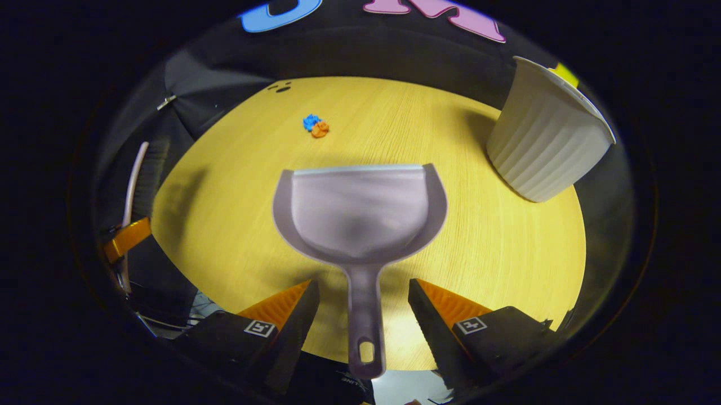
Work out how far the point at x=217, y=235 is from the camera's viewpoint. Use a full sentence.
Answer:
The range from the camera to the point at x=217, y=235 is 7.7 in.
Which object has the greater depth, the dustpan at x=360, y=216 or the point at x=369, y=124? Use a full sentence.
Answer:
Between the dustpan at x=360, y=216 and the point at x=369, y=124, the object deeper in the scene is the point at x=369, y=124.
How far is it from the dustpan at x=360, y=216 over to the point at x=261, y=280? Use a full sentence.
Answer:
Going straight from the dustpan at x=360, y=216 to the point at x=261, y=280 covers 5.8 in.
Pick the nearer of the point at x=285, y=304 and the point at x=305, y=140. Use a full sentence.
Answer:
Weighing the point at x=285, y=304 against the point at x=305, y=140 for camera distance, the nearer is the point at x=285, y=304.
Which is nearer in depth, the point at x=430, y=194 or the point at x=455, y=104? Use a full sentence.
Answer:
Of the point at x=430, y=194 and the point at x=455, y=104, the lower depth value goes to the point at x=430, y=194.
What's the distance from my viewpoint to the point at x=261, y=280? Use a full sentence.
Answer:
The distance between the camera and the point at x=261, y=280 comes out to 6.7 in.
